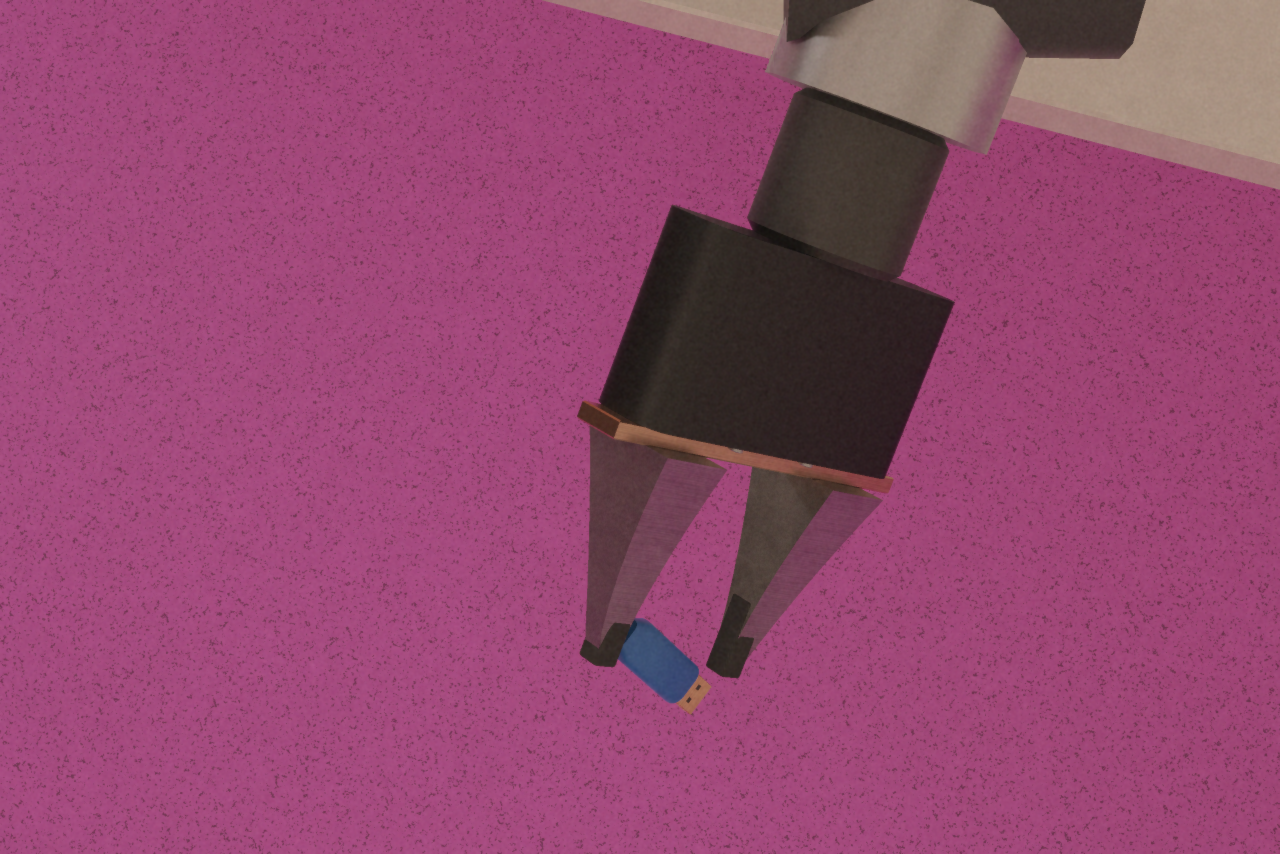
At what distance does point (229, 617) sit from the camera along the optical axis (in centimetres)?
168.2

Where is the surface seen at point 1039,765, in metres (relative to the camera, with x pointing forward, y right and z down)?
(1.629, 0.322, 0.273)

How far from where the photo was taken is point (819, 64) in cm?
60.3

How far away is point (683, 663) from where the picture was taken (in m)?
0.66

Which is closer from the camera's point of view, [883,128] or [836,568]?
[883,128]

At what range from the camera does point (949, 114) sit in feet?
1.97

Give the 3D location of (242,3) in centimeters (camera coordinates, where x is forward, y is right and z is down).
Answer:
(182.1, -35.8, -38.2)

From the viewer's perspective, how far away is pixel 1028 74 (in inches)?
35.57

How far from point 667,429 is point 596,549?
51mm

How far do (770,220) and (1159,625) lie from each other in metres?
1.12

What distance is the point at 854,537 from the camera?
5.514ft

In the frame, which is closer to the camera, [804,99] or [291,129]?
[804,99]

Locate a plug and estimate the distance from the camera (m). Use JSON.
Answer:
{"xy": [663, 666], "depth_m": 0.654}

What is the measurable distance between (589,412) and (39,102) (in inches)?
52.64

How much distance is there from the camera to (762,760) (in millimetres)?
1638

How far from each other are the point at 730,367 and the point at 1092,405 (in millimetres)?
1148

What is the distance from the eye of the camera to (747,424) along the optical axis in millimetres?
624
